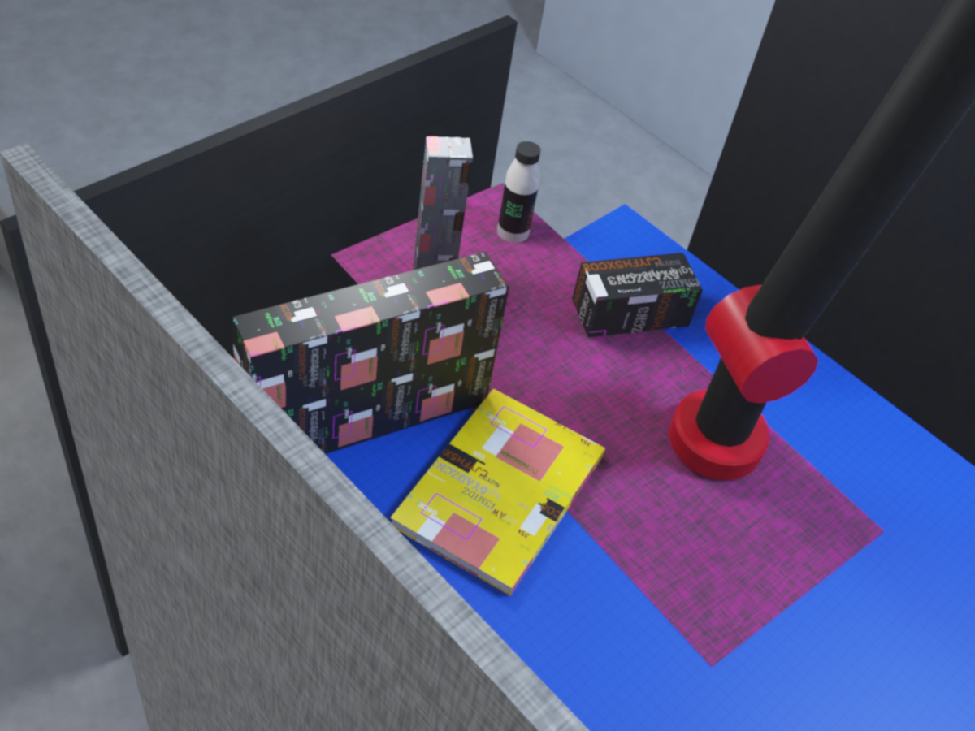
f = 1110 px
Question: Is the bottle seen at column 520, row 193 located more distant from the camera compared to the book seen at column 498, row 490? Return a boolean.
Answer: True

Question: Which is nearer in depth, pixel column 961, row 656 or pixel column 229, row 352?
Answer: Pixel column 961, row 656.

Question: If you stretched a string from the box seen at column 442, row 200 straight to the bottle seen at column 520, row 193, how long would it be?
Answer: 15.2cm.

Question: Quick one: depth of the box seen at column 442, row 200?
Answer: 126.2cm.

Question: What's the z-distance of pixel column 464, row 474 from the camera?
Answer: 117.2cm.

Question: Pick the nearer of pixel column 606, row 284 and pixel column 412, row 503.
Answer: Pixel column 412, row 503.

